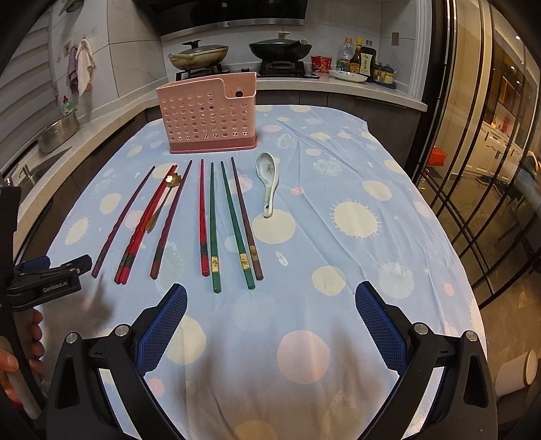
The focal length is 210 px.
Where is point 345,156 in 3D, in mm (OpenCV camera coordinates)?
(139, -136, 366)

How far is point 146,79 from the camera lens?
31.67 inches

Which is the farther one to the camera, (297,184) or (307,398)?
(297,184)

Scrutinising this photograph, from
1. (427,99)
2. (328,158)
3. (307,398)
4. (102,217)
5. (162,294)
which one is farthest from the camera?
(427,99)

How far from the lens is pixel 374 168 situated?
0.346m

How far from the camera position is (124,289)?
187mm

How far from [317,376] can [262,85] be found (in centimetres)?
87.5

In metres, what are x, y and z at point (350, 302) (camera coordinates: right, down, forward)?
(0.075, 0.072, 0.183)

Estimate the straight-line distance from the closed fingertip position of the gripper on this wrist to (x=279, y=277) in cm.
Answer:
7.7

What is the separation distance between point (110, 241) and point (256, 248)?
21.1 centimetres

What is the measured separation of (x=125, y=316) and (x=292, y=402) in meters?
0.181

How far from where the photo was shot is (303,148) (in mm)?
384

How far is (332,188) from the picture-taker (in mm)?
299

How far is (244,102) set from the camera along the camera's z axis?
0.315m

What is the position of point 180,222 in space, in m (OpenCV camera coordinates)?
(-0.119, -0.007, 0.255)

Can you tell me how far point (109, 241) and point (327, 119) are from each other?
1.879ft

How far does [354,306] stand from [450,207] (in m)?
0.924

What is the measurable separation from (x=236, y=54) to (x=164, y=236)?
1.327 m

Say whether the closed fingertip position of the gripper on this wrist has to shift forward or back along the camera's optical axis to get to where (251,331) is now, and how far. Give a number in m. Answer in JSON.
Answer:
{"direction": "forward", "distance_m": 0.038}

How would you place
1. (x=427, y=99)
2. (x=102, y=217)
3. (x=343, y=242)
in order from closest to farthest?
(x=343, y=242), (x=102, y=217), (x=427, y=99)

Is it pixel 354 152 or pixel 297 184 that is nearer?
pixel 297 184

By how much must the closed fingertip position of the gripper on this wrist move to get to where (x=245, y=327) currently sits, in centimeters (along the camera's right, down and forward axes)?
(-2.4, 5.2, 4.0)

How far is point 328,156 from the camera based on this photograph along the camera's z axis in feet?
1.199

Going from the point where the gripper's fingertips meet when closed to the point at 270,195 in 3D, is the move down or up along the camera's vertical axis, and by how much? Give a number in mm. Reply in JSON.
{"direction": "up", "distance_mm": 78}

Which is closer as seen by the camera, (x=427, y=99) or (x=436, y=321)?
(x=436, y=321)

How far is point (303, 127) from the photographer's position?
459 mm

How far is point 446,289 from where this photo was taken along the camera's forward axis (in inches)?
7.10
